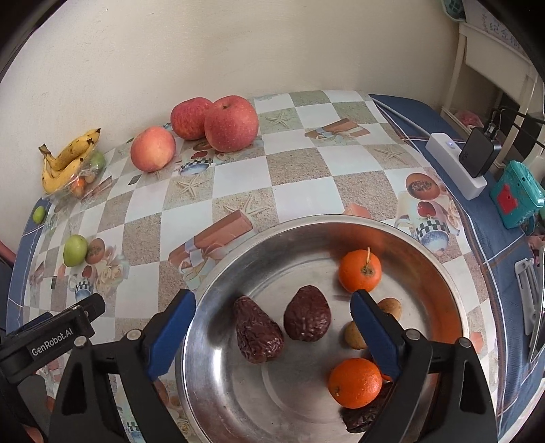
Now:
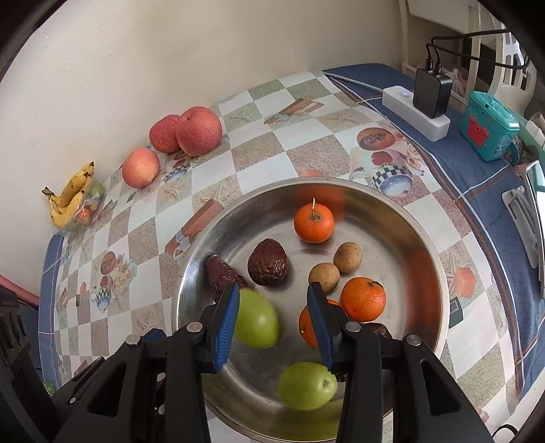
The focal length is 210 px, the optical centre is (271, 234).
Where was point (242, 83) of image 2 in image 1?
[283, 84]
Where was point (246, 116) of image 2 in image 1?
[284, 122]
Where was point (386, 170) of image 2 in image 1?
[428, 224]
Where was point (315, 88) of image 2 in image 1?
[362, 112]
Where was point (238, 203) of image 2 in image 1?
[278, 231]
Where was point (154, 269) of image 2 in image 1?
[152, 278]
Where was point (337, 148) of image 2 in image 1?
[386, 187]
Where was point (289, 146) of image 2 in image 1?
[336, 171]
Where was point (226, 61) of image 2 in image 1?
[274, 56]
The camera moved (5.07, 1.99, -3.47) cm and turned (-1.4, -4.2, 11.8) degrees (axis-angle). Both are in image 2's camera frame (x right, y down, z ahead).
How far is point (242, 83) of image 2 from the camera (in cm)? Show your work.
Same point in image 1: (283, 84)
Lens distortion: too large to triangulate
Estimated depth ≈ 36.2 cm
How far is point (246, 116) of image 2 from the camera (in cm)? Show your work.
Same point in image 1: (284, 122)
Lens distortion: too large to triangulate
Estimated depth ≈ 33.5 cm
